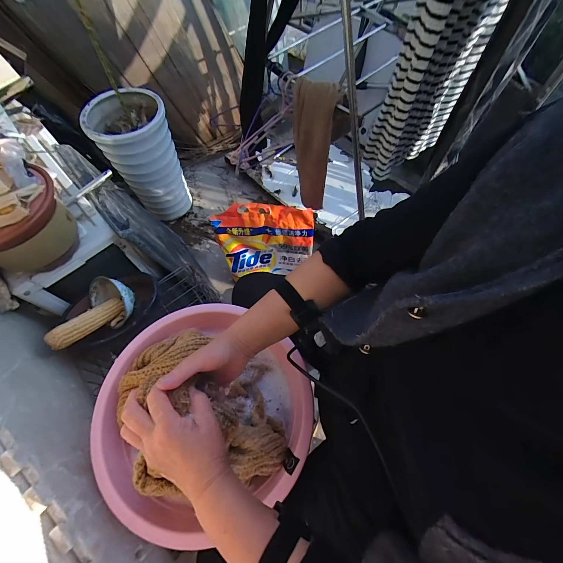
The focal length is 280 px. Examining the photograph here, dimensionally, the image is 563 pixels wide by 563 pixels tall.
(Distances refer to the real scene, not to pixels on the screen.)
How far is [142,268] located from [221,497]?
0.609m

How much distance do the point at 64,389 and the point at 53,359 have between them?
8.9cm

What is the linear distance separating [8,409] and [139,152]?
33.74 inches

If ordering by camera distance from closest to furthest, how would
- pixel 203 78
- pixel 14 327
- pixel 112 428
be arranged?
1. pixel 112 428
2. pixel 14 327
3. pixel 203 78

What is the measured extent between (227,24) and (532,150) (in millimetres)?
1573

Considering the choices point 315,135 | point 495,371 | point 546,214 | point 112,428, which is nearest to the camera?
point 546,214

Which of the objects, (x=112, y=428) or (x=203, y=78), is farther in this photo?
(x=203, y=78)

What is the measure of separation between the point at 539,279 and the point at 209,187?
1.454 meters

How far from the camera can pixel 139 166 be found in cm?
103.4

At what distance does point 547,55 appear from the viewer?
3.004ft

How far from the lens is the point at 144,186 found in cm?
113.3

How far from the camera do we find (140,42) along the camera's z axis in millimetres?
1060

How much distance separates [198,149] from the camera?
146.3 centimetres

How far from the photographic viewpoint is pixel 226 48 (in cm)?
124.9

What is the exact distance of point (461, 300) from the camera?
189 millimetres

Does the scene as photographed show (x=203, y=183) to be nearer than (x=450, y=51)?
No

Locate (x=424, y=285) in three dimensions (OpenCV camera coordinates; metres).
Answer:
(0.121, 0.003, 0.240)

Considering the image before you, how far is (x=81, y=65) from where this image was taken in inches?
41.72

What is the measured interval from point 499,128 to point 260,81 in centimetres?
90.6

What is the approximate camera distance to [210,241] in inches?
50.56

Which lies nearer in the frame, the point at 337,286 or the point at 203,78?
the point at 337,286

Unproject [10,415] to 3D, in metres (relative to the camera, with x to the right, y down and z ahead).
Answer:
(-0.399, 0.197, 0.418)

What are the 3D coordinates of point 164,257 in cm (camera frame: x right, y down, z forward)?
(-31.5, -6.5, 76.8)
